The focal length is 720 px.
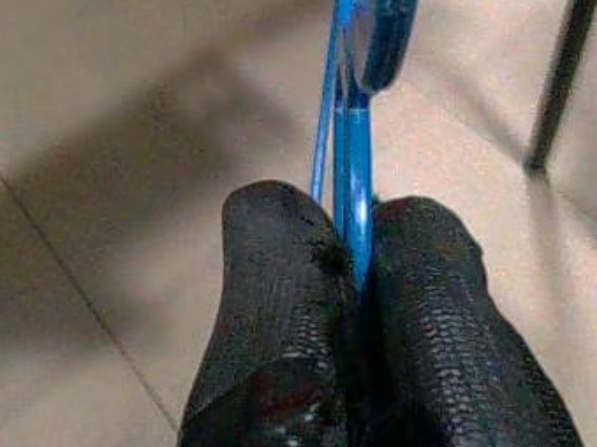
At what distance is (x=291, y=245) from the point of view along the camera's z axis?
0.249ft

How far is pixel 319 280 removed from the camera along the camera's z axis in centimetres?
7.1

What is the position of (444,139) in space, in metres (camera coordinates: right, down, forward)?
(0.206, -0.119, 1.008)

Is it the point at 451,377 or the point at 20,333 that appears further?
the point at 20,333

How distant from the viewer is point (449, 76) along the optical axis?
42.24 inches

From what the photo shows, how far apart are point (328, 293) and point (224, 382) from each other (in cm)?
1.3

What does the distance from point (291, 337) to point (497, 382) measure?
1.8 centimetres

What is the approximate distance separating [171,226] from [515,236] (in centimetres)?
44.6

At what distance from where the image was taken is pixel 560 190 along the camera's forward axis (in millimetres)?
954

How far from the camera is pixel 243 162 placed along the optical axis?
0.994m

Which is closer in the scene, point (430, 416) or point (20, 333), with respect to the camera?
point (430, 416)

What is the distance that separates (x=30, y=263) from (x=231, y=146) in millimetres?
311

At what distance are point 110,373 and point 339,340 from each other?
2.781 feet

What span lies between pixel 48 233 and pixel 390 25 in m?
0.957

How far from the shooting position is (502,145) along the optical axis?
99.8 cm

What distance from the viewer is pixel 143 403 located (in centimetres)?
84.5

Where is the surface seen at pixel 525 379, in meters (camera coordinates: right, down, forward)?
(0.020, 0.014, 0.064)

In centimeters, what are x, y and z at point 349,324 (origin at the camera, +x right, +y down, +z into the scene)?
(0.5, 1.0, 7.0)

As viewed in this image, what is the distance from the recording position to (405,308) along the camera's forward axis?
7.1 cm

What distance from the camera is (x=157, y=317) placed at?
2.917 feet
